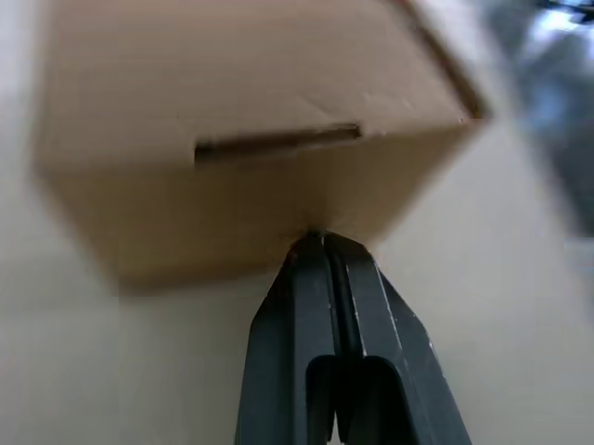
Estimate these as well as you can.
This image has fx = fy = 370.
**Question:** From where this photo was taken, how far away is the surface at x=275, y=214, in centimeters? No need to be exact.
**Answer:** Around 8 centimeters

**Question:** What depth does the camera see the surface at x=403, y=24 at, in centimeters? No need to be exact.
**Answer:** Around 9 centimeters

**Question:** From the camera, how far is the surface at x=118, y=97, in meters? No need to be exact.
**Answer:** Around 0.07 meters

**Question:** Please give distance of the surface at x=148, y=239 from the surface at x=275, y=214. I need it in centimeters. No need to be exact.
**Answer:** Around 3 centimeters

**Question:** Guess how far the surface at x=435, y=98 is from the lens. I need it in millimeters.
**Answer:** Around 79 millimeters

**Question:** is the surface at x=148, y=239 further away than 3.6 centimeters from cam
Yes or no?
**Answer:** Yes

